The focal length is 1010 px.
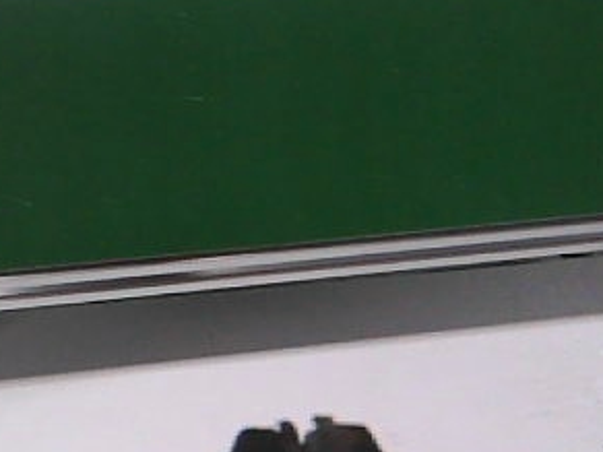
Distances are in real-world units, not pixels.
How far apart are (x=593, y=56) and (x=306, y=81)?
12.8cm

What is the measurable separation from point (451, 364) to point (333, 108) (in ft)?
0.386

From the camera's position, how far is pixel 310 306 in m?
0.435

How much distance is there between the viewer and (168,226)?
36.6cm

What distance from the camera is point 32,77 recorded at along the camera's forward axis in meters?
0.408

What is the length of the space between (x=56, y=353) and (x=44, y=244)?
70 millimetres

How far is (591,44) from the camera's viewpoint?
0.449 m

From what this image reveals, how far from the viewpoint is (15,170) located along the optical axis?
14.82 inches

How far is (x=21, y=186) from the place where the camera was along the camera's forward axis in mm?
372

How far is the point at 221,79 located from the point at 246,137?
3.3 cm

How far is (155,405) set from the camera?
398 mm

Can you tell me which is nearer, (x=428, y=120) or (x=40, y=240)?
(x=40, y=240)

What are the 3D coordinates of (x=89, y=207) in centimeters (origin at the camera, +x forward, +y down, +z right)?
(36.9, -0.7, -7.7)

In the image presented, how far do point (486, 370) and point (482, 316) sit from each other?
0.089 ft

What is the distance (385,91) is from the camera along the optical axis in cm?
41.9

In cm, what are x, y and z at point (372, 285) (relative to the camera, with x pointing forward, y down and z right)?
(44.5, 2.6, 3.1)

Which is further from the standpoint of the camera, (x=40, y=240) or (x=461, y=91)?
(x=461, y=91)

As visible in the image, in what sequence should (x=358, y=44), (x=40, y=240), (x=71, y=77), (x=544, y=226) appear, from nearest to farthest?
(x=40, y=240), (x=544, y=226), (x=71, y=77), (x=358, y=44)

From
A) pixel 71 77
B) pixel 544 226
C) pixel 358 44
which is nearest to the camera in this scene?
pixel 544 226

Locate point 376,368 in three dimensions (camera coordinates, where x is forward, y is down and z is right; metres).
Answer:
(0.419, 0.059, 0.031)

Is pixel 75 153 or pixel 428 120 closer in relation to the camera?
pixel 75 153

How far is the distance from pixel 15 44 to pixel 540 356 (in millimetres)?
254

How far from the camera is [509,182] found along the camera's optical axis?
39.3 centimetres
